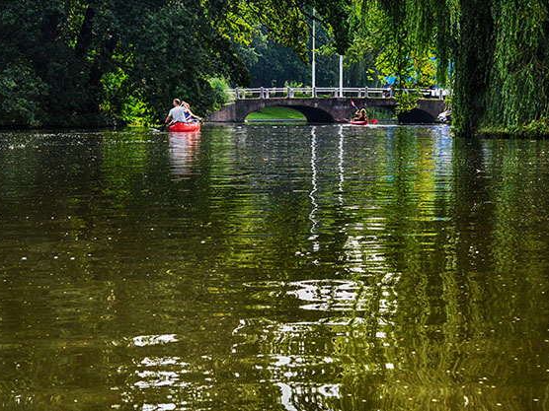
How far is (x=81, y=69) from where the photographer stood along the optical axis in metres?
49.1

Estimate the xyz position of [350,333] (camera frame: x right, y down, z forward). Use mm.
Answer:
(381, 648, 5450)

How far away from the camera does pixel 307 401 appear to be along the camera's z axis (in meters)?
4.30

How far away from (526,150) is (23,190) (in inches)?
520

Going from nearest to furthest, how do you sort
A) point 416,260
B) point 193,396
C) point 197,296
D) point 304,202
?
point 193,396 < point 197,296 < point 416,260 < point 304,202

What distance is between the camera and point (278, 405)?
14.0 ft

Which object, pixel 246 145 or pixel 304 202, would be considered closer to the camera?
pixel 304 202

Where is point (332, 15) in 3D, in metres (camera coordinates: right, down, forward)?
(2.47, -8.16, 46.28)

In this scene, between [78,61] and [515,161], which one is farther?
[78,61]

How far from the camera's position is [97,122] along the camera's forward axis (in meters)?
49.7

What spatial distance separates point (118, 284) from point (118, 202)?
5678 millimetres

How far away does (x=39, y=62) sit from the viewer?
48.4m

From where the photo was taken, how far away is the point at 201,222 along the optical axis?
1048 cm

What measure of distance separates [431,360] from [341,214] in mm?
6217

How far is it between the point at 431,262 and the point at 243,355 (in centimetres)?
303

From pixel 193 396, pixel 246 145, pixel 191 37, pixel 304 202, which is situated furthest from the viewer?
pixel 191 37

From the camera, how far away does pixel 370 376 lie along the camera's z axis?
463 centimetres

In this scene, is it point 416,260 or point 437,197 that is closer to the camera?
point 416,260

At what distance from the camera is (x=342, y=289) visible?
6.70 m

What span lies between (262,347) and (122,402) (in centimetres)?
102

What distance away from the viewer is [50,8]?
148 feet

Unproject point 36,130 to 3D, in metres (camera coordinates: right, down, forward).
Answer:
(-9.31, -2.93, 42.73)

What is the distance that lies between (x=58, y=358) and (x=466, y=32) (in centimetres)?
2599
